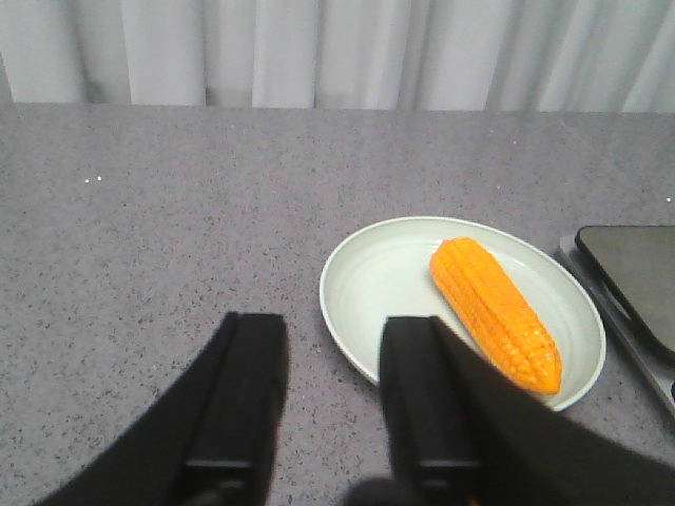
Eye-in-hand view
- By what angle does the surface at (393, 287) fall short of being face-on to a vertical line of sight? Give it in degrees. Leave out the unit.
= 3
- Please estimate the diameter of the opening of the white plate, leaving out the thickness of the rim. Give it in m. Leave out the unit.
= 0.187
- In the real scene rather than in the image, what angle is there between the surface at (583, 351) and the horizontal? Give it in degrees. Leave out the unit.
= 49
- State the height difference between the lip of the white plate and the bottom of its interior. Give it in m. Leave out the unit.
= 0.023
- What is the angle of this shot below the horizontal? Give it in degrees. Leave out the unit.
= 38
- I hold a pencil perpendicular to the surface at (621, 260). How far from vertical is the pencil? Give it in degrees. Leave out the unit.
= 2
